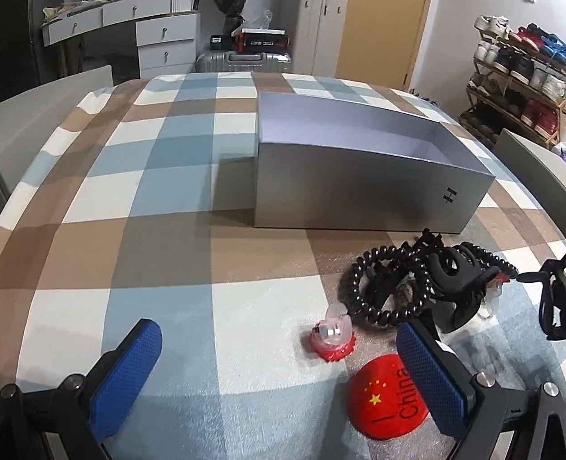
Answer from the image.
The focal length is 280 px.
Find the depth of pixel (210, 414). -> The camera is 10.3 centimetres from pixel (210, 414).
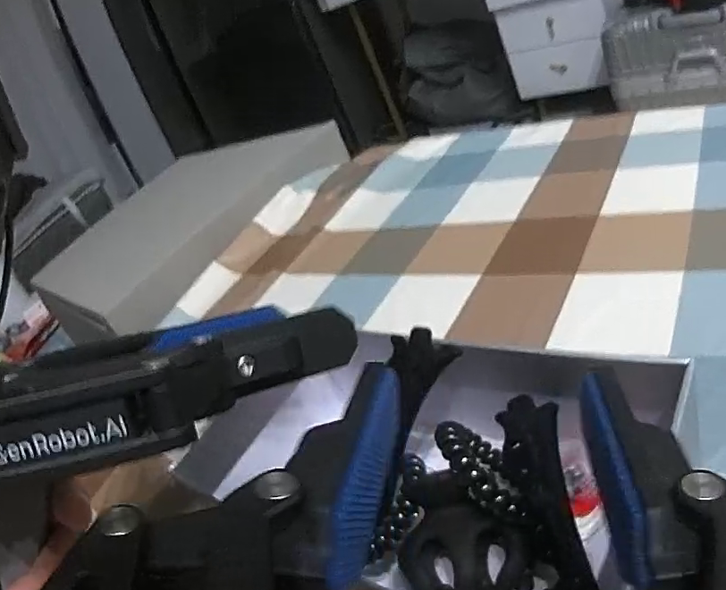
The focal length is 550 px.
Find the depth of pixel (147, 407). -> The camera is 11.3 centimetres from pixel (147, 407).
